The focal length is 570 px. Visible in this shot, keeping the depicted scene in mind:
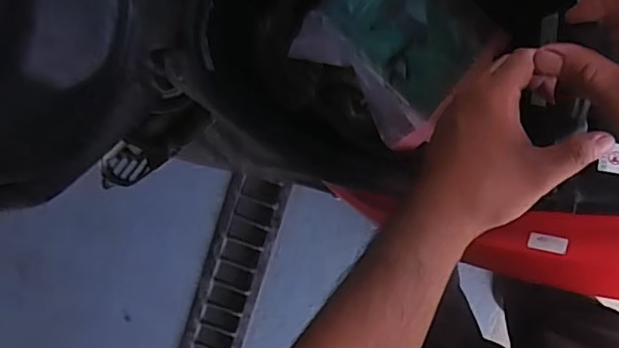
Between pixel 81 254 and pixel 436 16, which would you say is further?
pixel 81 254

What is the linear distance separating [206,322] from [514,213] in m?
1.141

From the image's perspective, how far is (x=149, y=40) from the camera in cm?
64.2

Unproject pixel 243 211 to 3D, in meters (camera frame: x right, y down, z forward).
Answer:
(-0.136, 0.081, 1.341)

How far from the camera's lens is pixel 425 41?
2.147 ft

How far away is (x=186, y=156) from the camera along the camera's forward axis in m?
0.999

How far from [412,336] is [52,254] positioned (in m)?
1.278

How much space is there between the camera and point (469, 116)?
14.08 inches

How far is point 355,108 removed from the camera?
0.681 metres

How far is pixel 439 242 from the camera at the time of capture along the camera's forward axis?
34.3 cm

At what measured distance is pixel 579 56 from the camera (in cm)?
28.6

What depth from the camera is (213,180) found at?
1.545 meters

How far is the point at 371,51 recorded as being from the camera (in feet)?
2.209

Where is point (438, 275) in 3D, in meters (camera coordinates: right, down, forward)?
(0.081, 0.062, 0.346)

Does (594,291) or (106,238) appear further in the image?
(106,238)

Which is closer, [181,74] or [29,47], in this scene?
[29,47]

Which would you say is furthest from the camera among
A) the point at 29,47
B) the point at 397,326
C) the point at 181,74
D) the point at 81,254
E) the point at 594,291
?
the point at 81,254

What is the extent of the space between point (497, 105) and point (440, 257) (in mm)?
103

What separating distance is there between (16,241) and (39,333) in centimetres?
27.6

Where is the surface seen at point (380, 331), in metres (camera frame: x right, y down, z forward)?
(0.042, 0.088, 0.324)

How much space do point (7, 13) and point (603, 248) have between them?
54.5 cm

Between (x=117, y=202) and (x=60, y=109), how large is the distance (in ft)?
3.021

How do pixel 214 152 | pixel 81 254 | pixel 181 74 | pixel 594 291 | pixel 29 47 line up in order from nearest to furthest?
pixel 594 291
pixel 29 47
pixel 181 74
pixel 214 152
pixel 81 254
